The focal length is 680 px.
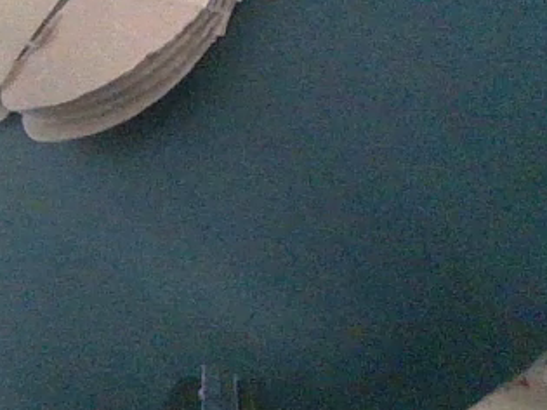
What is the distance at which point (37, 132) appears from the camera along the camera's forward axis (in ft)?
0.69

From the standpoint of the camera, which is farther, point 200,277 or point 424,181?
point 200,277

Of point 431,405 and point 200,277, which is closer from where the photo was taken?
point 431,405

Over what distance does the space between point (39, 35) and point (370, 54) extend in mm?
107

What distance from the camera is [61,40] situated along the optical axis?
0.685ft

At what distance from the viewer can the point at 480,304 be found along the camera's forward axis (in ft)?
0.54

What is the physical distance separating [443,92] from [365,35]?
2.8 cm

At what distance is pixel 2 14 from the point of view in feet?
0.76

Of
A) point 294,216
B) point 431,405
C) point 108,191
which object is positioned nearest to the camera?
point 431,405

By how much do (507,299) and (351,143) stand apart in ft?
0.18

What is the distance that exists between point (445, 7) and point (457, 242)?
0.06m

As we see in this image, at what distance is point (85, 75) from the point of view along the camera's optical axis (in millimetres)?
196

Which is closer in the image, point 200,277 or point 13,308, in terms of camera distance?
point 200,277

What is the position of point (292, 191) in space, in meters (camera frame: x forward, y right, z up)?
(0.188, 0.005, 0.004)

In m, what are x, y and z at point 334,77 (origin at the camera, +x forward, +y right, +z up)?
(0.189, 0.016, 0.035)

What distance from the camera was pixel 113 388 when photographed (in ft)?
0.66

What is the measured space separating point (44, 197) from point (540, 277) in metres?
0.15

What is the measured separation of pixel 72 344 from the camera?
0.688ft

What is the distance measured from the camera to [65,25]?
21.3cm

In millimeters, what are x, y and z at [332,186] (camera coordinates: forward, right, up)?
(184, 15, 5)

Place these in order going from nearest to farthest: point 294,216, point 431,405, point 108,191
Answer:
1. point 431,405
2. point 294,216
3. point 108,191

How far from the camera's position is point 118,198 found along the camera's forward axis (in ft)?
0.69

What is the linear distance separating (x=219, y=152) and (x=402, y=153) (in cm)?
5.3
